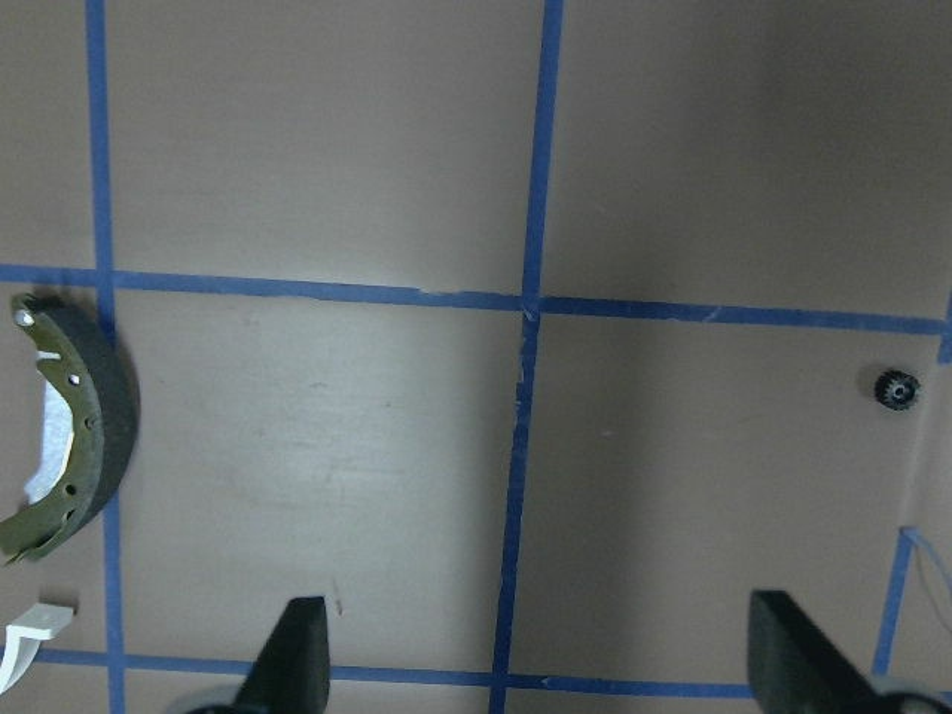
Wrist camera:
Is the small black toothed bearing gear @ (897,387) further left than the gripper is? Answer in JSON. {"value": false}
